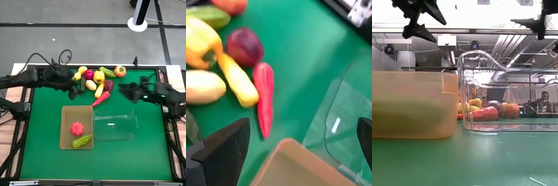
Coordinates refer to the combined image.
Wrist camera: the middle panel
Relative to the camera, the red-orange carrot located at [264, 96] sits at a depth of 34.8 cm.
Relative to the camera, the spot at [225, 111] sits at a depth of 34.0 cm.
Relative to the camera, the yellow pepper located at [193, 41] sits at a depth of 30.1 cm.
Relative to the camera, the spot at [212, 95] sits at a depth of 30.3 cm.
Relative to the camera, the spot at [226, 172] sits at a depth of 7.5 cm.
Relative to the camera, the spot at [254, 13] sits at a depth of 46.0 cm.
